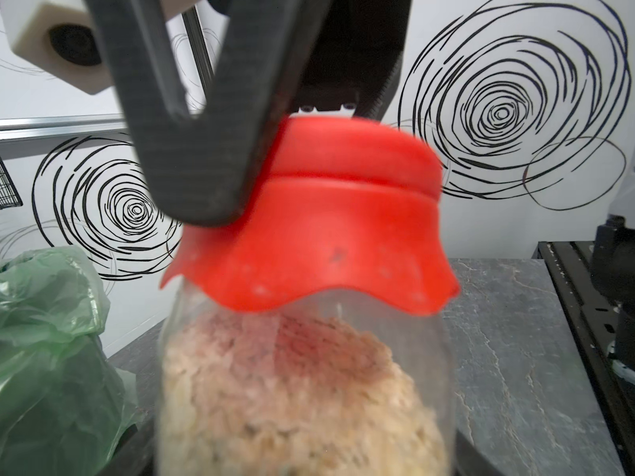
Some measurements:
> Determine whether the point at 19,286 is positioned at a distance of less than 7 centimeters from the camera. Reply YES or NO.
NO
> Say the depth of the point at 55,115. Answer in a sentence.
Along the camera's viewing axis, the point at 55,115 is 46.4 centimeters out.
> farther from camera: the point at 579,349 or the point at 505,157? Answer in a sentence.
Of the two, the point at 579,349 and the point at 505,157, the farther is the point at 505,157.
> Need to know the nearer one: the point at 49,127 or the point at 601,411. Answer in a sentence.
The nearer to the camera, of the point at 49,127 and the point at 601,411, is the point at 601,411.
